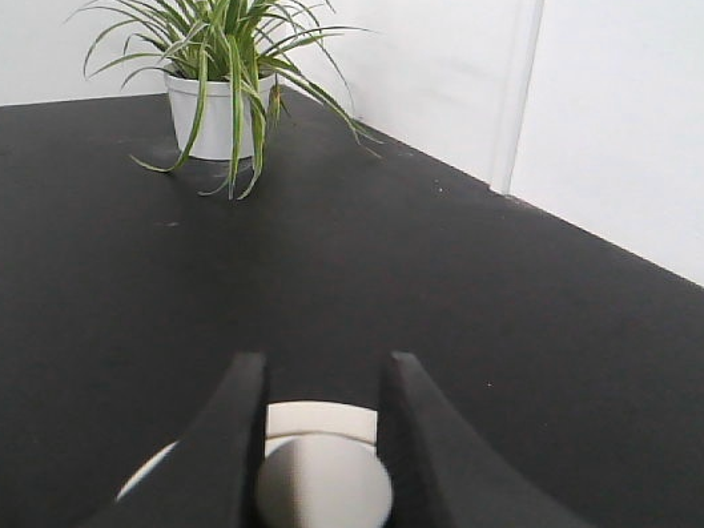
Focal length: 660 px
If you measured straight from the surface at column 445, row 13 to the surface at column 510, row 193 with a ruler, what would you get (cm)? Answer in JSON.

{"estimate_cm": 30.1}

the depth at the surface at column 135, row 456 (cm)? Answer in JSON.

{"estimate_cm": 49.3}

Report the depth value at the surface at column 510, row 193. [cm] Answer in JSON.

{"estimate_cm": 98.9}

what depth is the surface at column 445, row 13 at
[cm] Answer in JSON.

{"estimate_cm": 102.3}

